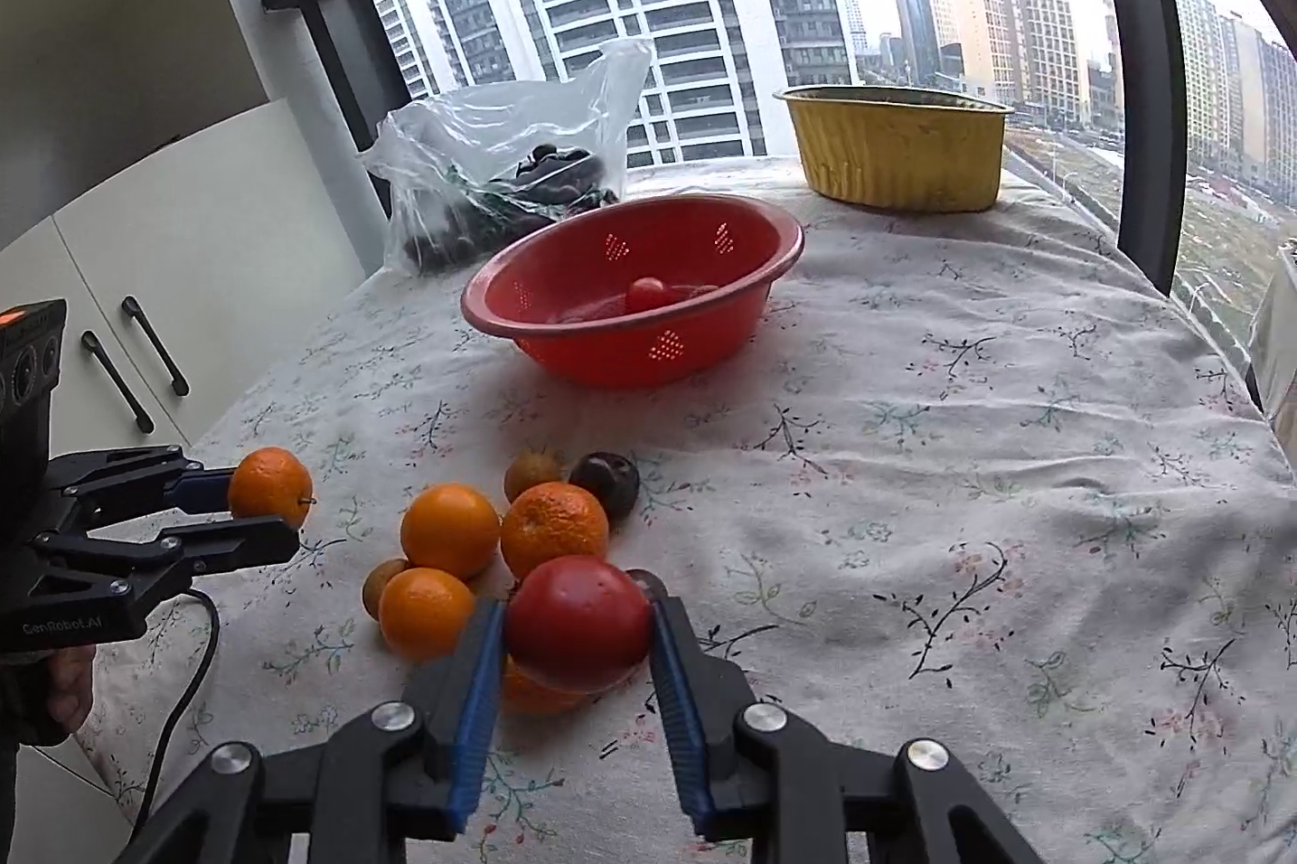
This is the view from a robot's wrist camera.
The estimated width of the red tomato at 579,620 is 1.2 inches.
Looking through the camera, the red tomato at 579,620 is about 4.3 inches away.
